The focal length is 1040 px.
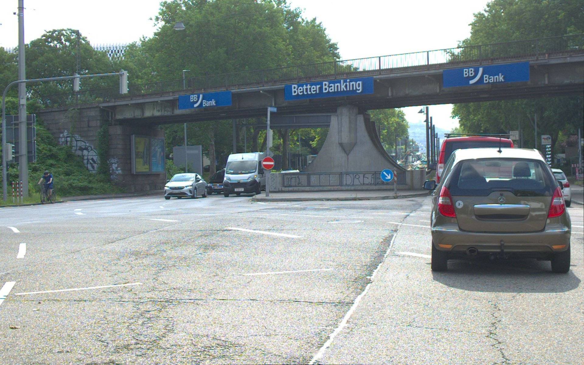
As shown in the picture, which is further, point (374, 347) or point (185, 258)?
point (185, 258)

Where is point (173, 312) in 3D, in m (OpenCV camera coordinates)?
(-1.23, 1.40, 10.97)

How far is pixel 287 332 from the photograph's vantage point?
9.78 meters

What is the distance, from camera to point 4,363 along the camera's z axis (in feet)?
27.7

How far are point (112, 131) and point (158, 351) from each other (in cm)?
6679

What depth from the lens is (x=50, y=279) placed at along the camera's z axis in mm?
13846

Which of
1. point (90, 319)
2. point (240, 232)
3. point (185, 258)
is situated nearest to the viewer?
point (90, 319)

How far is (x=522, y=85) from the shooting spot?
52.3 meters

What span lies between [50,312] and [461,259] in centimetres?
531

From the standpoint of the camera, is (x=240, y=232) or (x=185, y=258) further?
(x=240, y=232)

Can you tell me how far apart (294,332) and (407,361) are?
60.8 inches

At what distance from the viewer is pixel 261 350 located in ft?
29.5

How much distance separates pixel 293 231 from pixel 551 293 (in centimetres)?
852

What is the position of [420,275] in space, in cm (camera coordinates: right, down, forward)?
(175, 129, 1405)

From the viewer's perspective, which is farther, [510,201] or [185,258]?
[185,258]

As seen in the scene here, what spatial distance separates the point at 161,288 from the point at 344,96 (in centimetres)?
4675

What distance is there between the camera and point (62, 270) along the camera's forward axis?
1487 cm

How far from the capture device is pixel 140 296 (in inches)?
481

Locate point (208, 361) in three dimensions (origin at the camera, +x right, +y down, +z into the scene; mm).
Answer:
(-665, 1486, 8538)

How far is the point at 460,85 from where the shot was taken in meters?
53.3

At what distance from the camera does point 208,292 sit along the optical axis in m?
12.5

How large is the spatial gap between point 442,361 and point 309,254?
8331 mm

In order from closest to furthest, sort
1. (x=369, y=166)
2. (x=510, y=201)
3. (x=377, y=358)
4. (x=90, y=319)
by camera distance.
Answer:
(x=377, y=358)
(x=90, y=319)
(x=510, y=201)
(x=369, y=166)
